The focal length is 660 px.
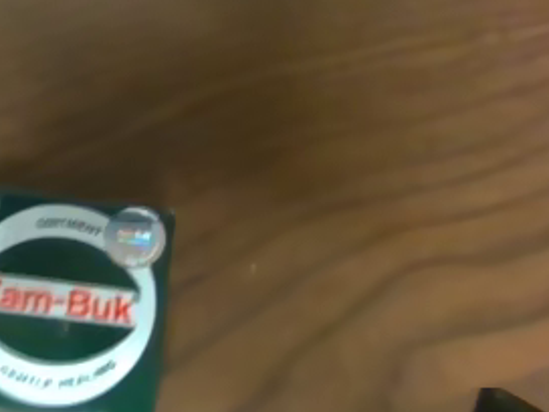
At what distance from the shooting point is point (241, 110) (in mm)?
229

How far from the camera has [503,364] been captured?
0.230 meters

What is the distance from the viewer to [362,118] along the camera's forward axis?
0.785ft

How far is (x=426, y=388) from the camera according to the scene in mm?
222

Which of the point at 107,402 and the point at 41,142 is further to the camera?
the point at 41,142

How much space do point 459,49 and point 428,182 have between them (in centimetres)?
5.3

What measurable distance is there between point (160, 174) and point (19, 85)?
0.189ft

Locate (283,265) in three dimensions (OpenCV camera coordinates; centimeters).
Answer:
(0.2, 1.9, 21.9)

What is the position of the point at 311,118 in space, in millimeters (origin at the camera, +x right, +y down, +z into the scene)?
(12, -31, 235)

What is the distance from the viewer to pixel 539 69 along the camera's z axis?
0.261 meters

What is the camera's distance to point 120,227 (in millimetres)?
184

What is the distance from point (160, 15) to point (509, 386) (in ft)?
0.558

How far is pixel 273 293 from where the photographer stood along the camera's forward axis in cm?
21.6

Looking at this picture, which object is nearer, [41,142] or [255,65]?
[41,142]

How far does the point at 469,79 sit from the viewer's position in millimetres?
253

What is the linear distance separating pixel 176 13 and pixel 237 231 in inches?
3.21

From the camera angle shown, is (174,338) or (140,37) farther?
(140,37)

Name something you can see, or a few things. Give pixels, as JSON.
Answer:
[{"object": "white ring reading Zam-Buk", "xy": [51, 314]}]
